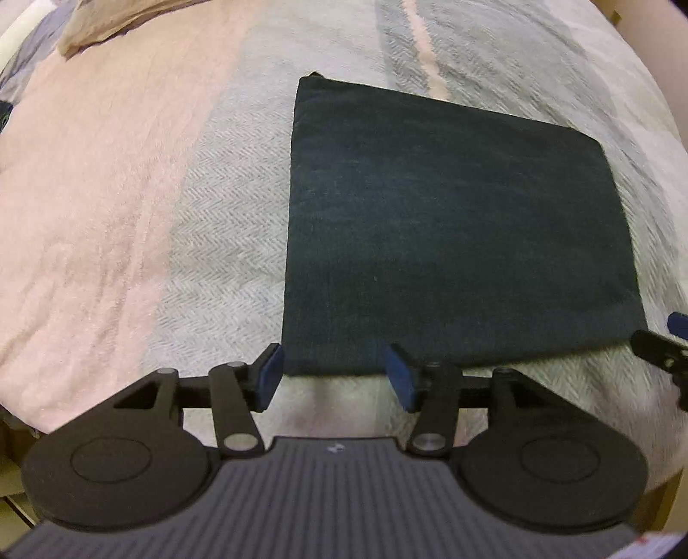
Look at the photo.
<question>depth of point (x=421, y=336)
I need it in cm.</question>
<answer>Close to 20.7cm.</answer>
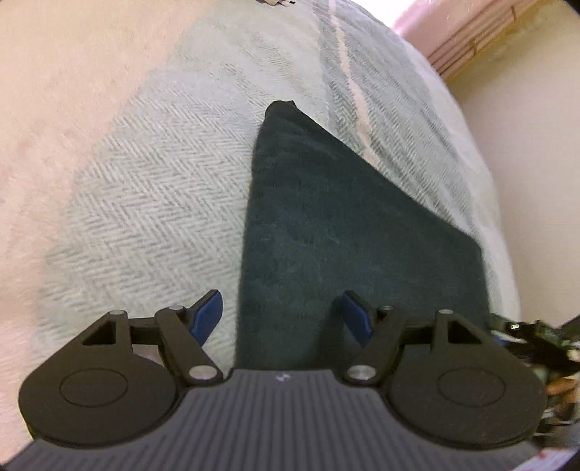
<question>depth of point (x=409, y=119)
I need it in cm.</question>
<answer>Close to 46.2cm.</answer>
